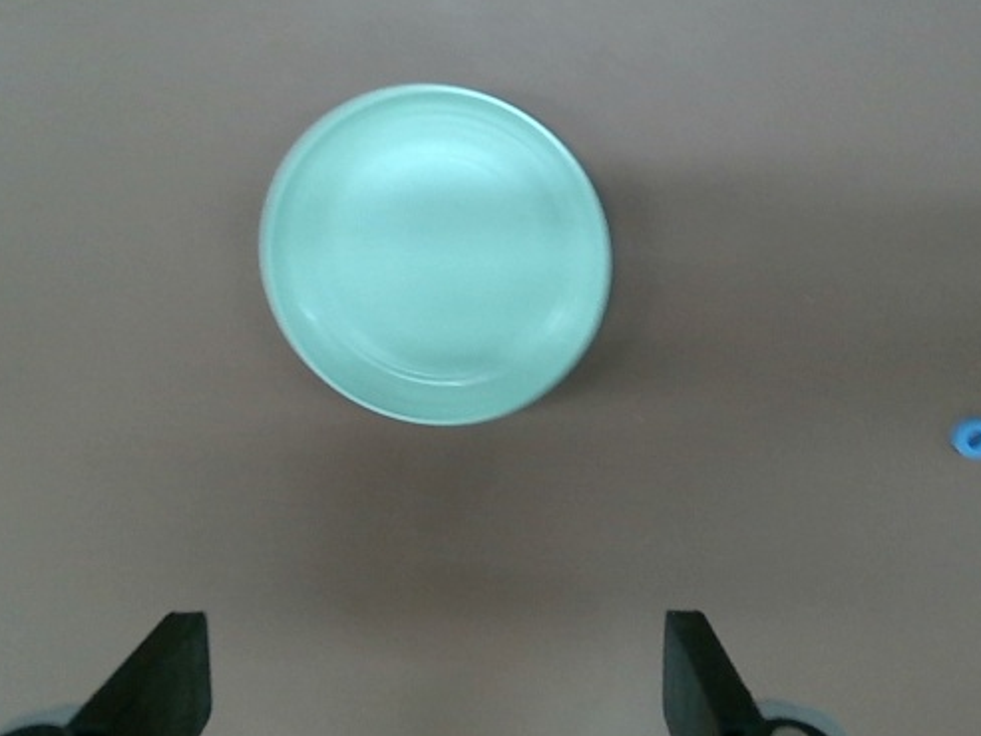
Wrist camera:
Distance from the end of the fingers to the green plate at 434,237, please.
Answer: 31.6 cm.
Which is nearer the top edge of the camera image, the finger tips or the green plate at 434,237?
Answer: The green plate at 434,237.
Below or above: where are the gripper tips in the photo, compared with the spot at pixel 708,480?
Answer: Below.
